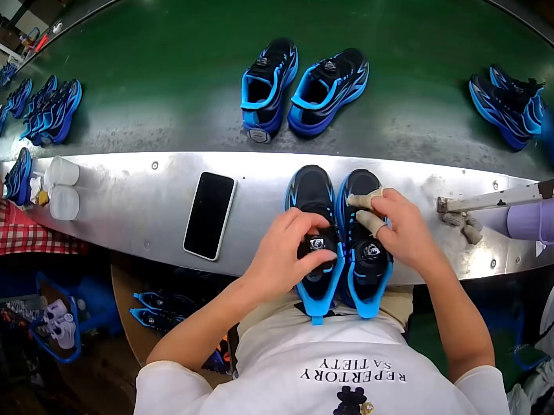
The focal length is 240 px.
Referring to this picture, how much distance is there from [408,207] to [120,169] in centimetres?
59.3

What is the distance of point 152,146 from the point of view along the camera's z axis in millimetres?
506

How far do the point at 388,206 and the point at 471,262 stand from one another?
31.1cm

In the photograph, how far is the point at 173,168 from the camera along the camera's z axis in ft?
1.552

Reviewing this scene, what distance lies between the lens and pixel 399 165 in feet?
2.729

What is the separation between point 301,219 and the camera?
0.952ft

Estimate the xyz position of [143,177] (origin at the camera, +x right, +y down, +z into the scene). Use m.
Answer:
(-0.298, -0.063, 0.479)

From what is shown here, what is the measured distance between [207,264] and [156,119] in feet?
1.190

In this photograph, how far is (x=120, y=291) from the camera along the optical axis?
67.8cm

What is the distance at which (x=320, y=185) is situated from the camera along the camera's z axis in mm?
380

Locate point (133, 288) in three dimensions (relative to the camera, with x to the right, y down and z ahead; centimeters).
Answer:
(-51.3, 30.0, 72.6)

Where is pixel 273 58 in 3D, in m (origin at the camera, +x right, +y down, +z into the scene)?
(-0.007, -0.277, 0.390)

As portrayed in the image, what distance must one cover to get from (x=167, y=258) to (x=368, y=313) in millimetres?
389

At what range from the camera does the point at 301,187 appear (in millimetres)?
385

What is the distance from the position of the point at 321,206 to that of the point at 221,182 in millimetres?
193

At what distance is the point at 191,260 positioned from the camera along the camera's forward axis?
0.449 metres

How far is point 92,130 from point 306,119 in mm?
633

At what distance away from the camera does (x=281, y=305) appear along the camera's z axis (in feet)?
1.432
